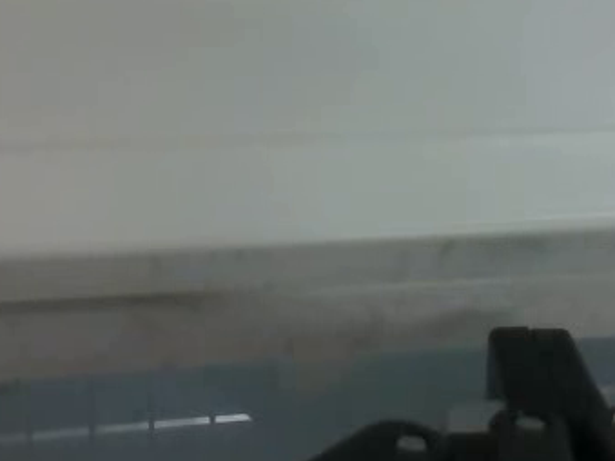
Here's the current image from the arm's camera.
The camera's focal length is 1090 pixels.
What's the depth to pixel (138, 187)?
19.2cm
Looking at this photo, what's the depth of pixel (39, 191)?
18.9cm
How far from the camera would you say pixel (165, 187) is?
19.2cm
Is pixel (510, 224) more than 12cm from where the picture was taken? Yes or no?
yes
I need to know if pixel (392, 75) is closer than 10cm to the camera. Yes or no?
no
